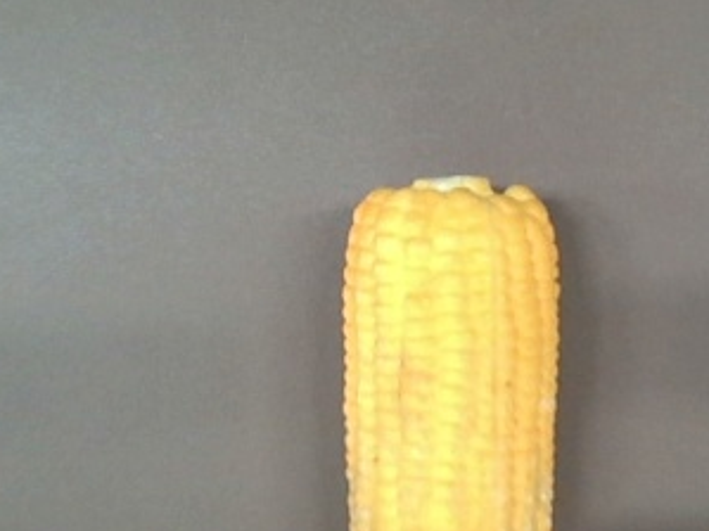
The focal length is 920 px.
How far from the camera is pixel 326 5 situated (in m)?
0.249

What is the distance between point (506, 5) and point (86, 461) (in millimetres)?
169

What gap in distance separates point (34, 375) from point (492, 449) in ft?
0.445

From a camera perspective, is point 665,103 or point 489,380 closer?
point 489,380

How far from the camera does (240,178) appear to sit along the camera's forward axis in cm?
25.5

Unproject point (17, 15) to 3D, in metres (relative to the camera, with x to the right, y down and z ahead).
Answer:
(-0.089, -0.067, 0.264)

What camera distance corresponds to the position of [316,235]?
252 mm

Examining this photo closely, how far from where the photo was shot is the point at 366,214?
0.215 meters

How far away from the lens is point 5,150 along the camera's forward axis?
0.874 ft

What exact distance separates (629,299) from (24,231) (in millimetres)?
166

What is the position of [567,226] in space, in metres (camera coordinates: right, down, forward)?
(0.057, -0.010, 0.240)

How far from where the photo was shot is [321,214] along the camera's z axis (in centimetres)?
25.2

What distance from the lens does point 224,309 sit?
257 millimetres

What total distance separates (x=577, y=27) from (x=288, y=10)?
77mm

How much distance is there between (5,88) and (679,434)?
20.5cm

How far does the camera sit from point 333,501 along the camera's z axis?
0.255 meters

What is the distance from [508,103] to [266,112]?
0.212 feet

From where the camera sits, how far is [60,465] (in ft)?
0.879

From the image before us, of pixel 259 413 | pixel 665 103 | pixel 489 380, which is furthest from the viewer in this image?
pixel 259 413

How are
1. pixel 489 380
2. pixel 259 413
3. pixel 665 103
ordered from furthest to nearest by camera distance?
1. pixel 259 413
2. pixel 665 103
3. pixel 489 380

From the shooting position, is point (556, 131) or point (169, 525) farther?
point (169, 525)

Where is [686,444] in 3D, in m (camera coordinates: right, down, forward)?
(0.089, 0.048, 0.236)

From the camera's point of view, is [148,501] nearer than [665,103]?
No
